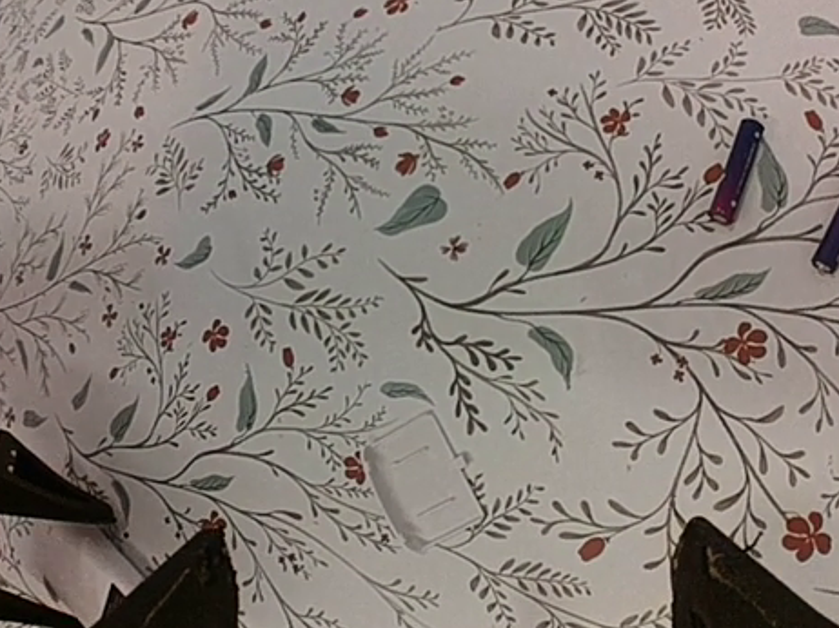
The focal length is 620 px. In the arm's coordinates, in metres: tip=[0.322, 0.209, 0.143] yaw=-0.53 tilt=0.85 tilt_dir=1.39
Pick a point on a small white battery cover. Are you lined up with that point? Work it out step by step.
Small white battery cover: pixel (414, 465)
Spot straight below the gripper: (587, 497)
Error right in the image ≈ -0.068 m
Error up in the image ≈ 0.015 m
Image right, in the arm's axes = (cos(yaw), sin(yaw)) = (cos(-0.53), sin(-0.53)) = (0.863, -0.506)
Image up, in the arm's axes = (-sin(yaw), cos(yaw)) = (0.506, 0.863)
Move = error right * image right + error up * image up = -0.068 * (0.863, -0.506) + 0.015 * (0.506, 0.863) = (-0.051, 0.047) m
Target = tip + move = (0.322, 0.209) + (-0.051, 0.047) = (0.271, 0.256) m
Distance to move = sqrt((-0.051)^2 + 0.047^2) = 0.069 m
Lined up (within 0.02 m)? 0.069 >= 0.02, so no
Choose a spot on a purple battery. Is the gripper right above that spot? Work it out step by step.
Purple battery: pixel (738, 169)
Spot straight below the gripper: (587, 497)
Error right in the image ≈ 0.072 m
Error up in the image ≈ 0.115 m
Image right, in the arm's axes = (cos(yaw), sin(yaw)) = (cos(-0.53), sin(-0.53)) = (0.863, -0.506)
Image up, in the arm's axes = (-sin(yaw), cos(yaw)) = (0.506, 0.863)
Move = error right * image right + error up * image up = 0.072 * (0.863, -0.506) + 0.115 * (0.506, 0.863) = (0.120, 0.063) m
Target = tip + move = (0.322, 0.209) + (0.120, 0.063) = (0.442, 0.272) m
Distance to move = sqrt(0.120^2 + 0.063^2) = 0.136 m
Lined up (within 0.02 m)? 0.136 >= 0.02, so no
